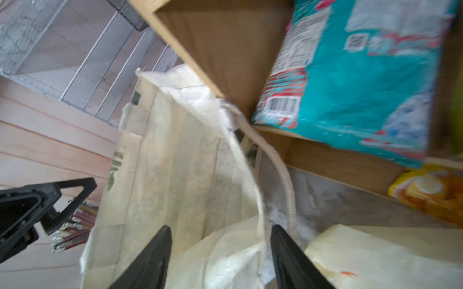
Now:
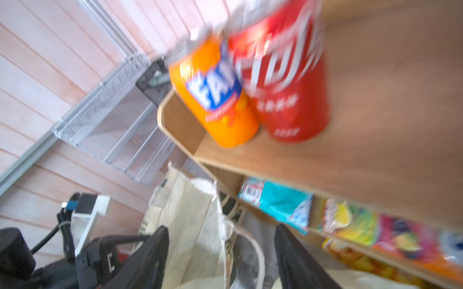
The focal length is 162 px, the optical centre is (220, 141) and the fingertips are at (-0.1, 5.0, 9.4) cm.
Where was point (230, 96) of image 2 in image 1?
out of view
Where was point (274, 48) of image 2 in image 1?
out of view
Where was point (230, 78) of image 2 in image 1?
out of view
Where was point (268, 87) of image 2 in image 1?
out of view
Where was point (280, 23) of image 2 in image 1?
out of view
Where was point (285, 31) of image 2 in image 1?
out of view
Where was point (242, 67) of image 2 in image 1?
out of view
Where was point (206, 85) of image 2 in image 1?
out of view
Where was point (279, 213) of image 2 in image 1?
[344, 133]
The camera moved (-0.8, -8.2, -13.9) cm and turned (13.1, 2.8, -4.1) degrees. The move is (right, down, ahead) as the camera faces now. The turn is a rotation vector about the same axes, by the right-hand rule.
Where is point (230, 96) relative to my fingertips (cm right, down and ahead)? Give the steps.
In image 1: out of view, so can't triangulate
Depth by eye ≈ 15.3 cm
Right of the camera ≈ 0.9 cm
Down from the camera ≈ -4.0 cm
Offset = (right, down, depth) − fingertips = (0.9, -4.0, 15.3) − (-0.1, 5.0, 9.4) = (1.0, -9.0, 5.9) cm
Between the fingers? no
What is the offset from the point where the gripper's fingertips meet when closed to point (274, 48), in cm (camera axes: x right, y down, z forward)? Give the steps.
In image 1: out of view, so can't triangulate
Depth by eye ≈ 9.9 cm
Right of the camera ≈ 3.3 cm
Down from the camera ≈ -5.4 cm
Offset = (right, down, depth) − fingertips = (3.3, -5.4, 9.9) − (-0.1, 5.0, 9.4) = (3.4, -10.4, 0.5) cm
Between the fingers? no
